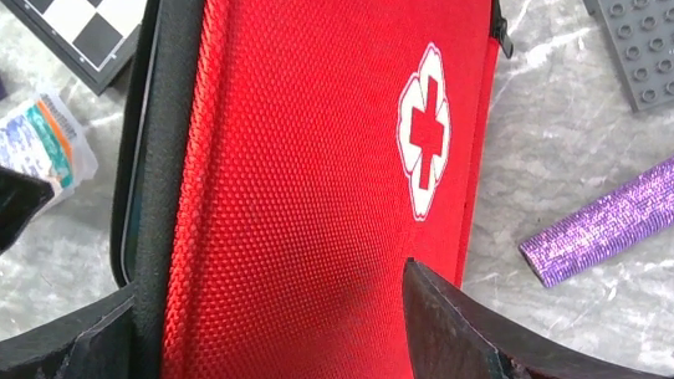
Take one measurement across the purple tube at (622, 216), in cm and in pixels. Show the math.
Physical size ≈ 3.7 cm
Endpoints: (609, 194), (637, 243)
Apparent size = √((637 - 609)² + (243 - 194)²) = 56 px
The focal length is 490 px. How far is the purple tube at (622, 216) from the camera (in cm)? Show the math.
Distance from the camera = focal length · physical size / apparent size = 490 · 3.7 / 56 = 32.4 cm
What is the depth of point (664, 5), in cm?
33.5
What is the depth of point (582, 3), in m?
0.361
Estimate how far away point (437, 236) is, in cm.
24.5
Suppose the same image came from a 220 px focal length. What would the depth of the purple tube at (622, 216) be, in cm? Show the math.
Distance from the camera = focal length · physical size / apparent size = 220 · 3.7 / 56 = 14.5 cm
